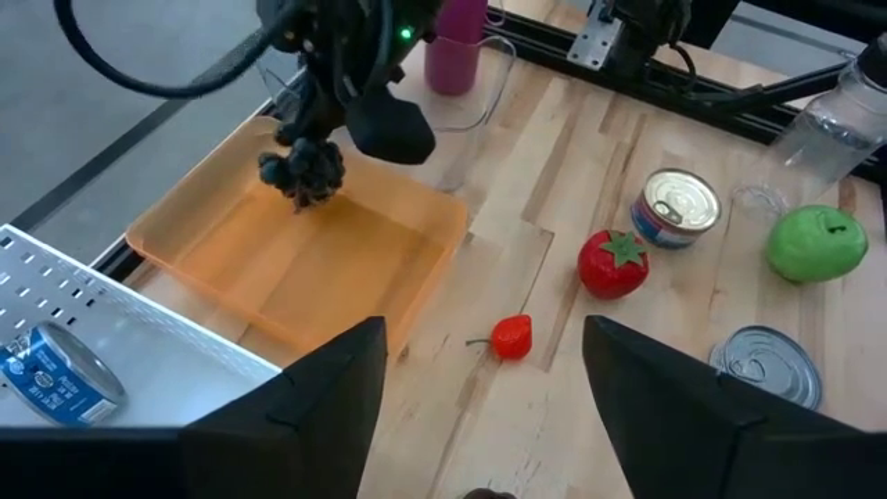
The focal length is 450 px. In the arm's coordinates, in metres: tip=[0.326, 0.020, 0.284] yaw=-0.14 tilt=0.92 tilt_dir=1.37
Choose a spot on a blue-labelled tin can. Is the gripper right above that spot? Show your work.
Blue-labelled tin can: at (675, 208)
Where the gripper would land: (431, 475)
Gap right in the picture ≈ 0.254 m
Gap up in the picture ≈ 0.258 m
Picture right, in the arm's axes = (cos(yaw), sin(yaw)) = (cos(-0.14), sin(-0.14)) = (0.990, -0.140)
Picture up, in the arm's axes = (-sin(yaw), cos(yaw)) = (0.140, 0.990)
Move = gap right × picture right + gap up × picture up = 0.254 × (0.990, -0.140) + 0.258 × (0.140, 0.990) = (0.288, 0.220) m
New position = tip + move = (0.326, 0.020) + (0.288, 0.220) = (0.614, 0.240) m
Length of the move = √(0.288² + 0.220²) = 0.362 m
Lined up (within 0.02 m)? 0.362 ≥ 0.02, so no
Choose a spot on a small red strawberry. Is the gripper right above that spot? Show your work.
Small red strawberry: at (509, 340)
Where the gripper would land: (431, 475)
Gap right in the picture ≈ 0.065 m
Gap up in the picture ≈ 0.107 m
Picture right, in the arm's axes = (cos(yaw), sin(yaw)) = (cos(-0.14), sin(-0.14)) = (0.990, -0.140)
Picture up, in the arm's axes = (-sin(yaw), cos(yaw)) = (0.140, 0.990)
Move = gap right × picture right + gap up × picture up = 0.065 × (0.990, -0.140) + 0.107 × (0.140, 0.990) = (0.079, 0.097) m
New position = tip + move = (0.326, 0.020) + (0.079, 0.097) = (0.405, 0.117) m
Length of the move = √(0.079² + 0.097²) = 0.125 m
Lined up (within 0.02 m)? 0.125 ≥ 0.02, so no
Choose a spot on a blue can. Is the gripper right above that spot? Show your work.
Blue can: at (57, 374)
Where the gripper would land: (431, 475)
Gap right in the picture ≈ -0.260 m
Gap up in the picture ≈ 0.049 m
Picture right, in the arm's axes = (cos(yaw), sin(yaw)) = (cos(-0.14), sin(-0.14)) = (0.990, -0.140)
Picture up, in the arm's axes = (-sin(yaw), cos(yaw)) = (0.140, 0.990)
Move = gap right × picture right + gap up × picture up = -0.260 × (0.990, -0.140) + 0.049 × (0.140, 0.990) = (-0.251, 0.085) m
New position = tip + move = (0.326, 0.020) + (-0.251, 0.085) = (0.075, 0.105) m
Length of the move = √((-0.251)² + 0.085²) = 0.265 m
Lined up (within 0.02 m)? 0.265 ≥ 0.02, so no
